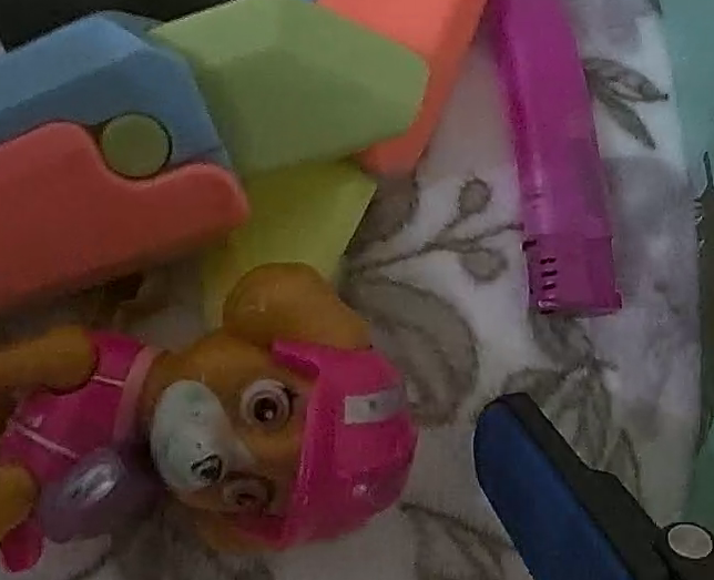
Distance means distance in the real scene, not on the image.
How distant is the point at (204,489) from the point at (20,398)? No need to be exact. 3 centimeters.
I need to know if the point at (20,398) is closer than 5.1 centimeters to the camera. Nope.
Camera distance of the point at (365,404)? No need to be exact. 9 centimeters.
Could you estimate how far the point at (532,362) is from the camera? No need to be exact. 13 centimeters.
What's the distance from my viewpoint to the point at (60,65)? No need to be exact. 9 centimeters.
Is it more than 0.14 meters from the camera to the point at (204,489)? Nope.
